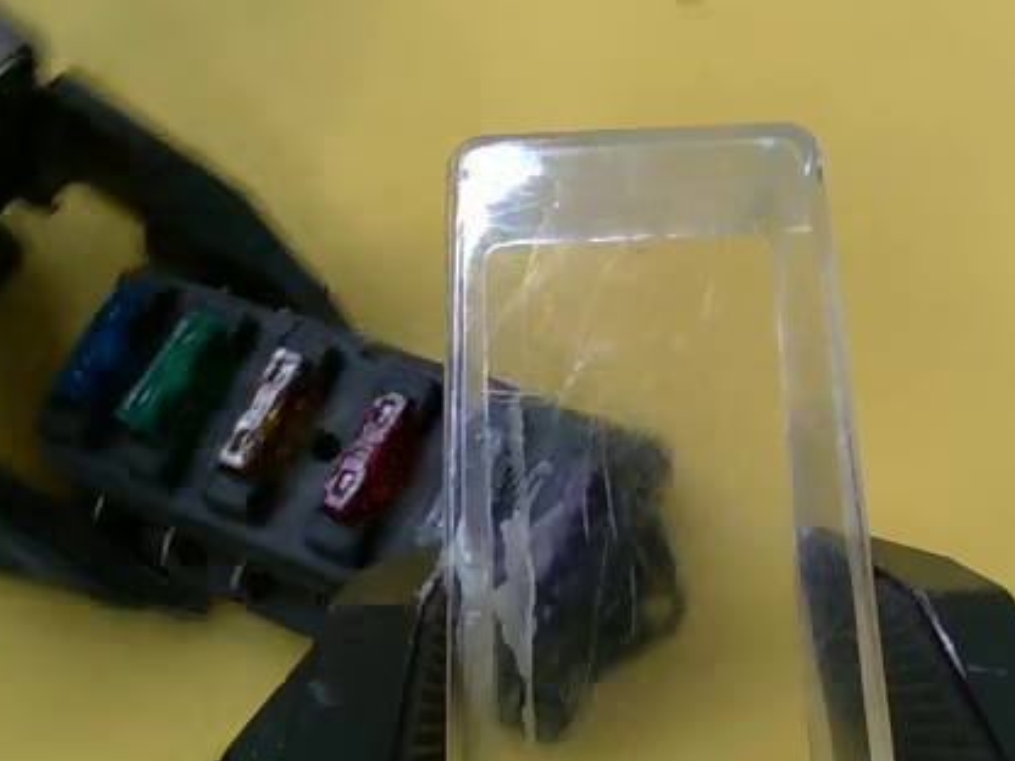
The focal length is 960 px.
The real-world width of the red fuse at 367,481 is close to 1 cm.
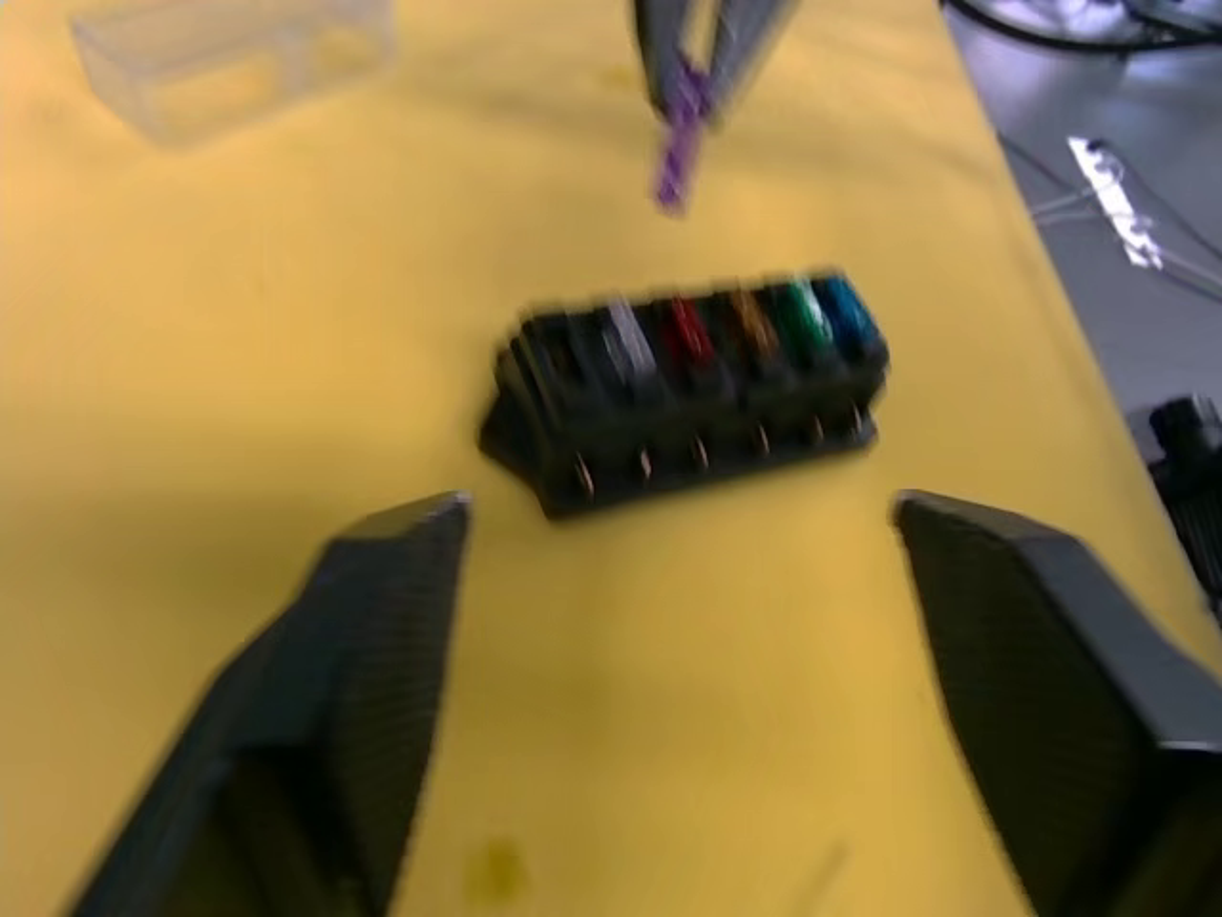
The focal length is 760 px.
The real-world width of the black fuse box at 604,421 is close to 4 cm.
